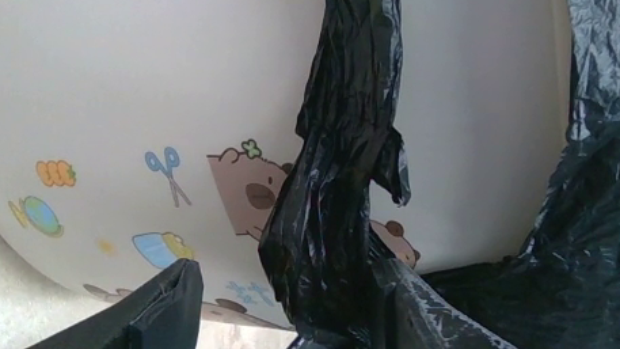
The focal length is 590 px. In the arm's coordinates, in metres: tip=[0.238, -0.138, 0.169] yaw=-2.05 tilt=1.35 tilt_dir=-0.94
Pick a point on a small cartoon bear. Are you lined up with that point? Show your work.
Small cartoon bear: pixel (248, 177)
Where the gripper would land if lowered straight down: (292, 271)
Gap right in the picture: about 0.005 m, after correcting for the viewing angle (in raw pixels, the point is left of the landing spot)
Gap up in the picture: about 0.026 m
Picture right, in the arm's axes = (cos(yaw), sin(yaw)) = (cos(-2.05), sin(-2.05)) = (-0.461, -0.887)
Picture up, in the arm's axes = (-sin(yaw), cos(yaw)) = (0.887, -0.461)
Move = gap right * picture right + gap up * picture up = 0.005 * (-0.461, -0.887) + 0.026 * (0.887, -0.461) = (0.021, -0.016) m
Target = tip + move = (0.238, -0.138) + (0.021, -0.016) = (0.259, -0.154) m
Length of the move = sqrt(0.021^2 + (-0.016)^2) = 0.026 m
Lined up (within 0.02 m)? 0.026 >= 0.02, so no
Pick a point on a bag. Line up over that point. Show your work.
Bag: pixel (616, 296)
Where the gripper would land if lowered straight down: (292, 271)
Gap right in the picture: about 0.019 m
Gap up in the picture: about -0.007 m
Picture right, in the arm's axes = (cos(yaw), sin(yaw)) = (cos(-2.05), sin(-2.05)) = (-0.461, -0.887)
Picture up, in the arm's axes = (-sin(yaw), cos(yaw)) = (0.887, -0.461)
Move = gap right * picture right + gap up * picture up = 0.019 * (-0.461, -0.887) + (-0.007) * (0.887, -0.461) = (-0.015, -0.014) m
Target = tip + move = (0.238, -0.138) + (-0.015, -0.014) = (0.223, -0.152) m
Length of the move = sqrt((-0.015)^2 + (-0.014)^2) = 0.021 m
Lined up already (within 0.02 m)? 0.021 >= 0.02, so no
